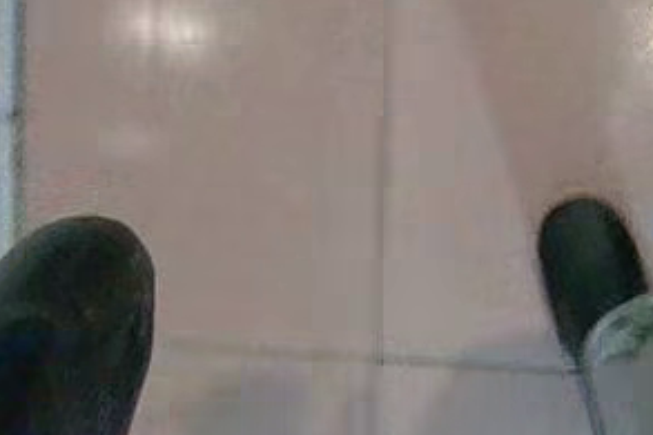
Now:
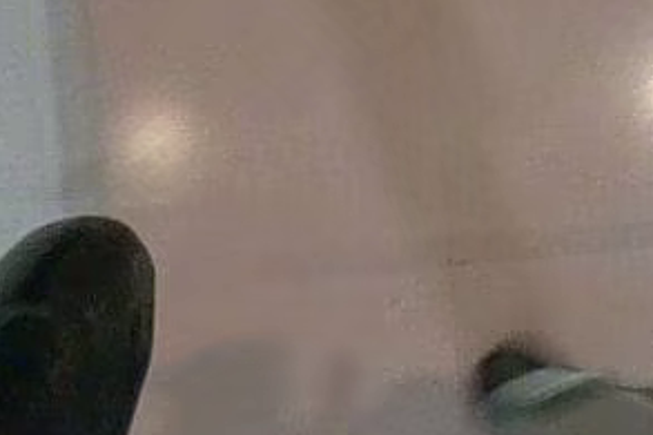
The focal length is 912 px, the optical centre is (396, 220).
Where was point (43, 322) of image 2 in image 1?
on the gripper
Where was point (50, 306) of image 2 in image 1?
on the gripper
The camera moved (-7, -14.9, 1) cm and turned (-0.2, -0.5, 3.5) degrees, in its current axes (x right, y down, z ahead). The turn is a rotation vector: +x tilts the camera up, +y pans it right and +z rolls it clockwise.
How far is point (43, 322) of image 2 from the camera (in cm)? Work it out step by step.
Same point in image 1: it moves with the camera, so can't triangulate
Estimated depth ≈ 7.6 cm
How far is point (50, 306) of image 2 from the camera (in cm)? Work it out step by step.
Same point in image 1: it moves with the camera, so can't triangulate
Estimated depth ≈ 7.9 cm
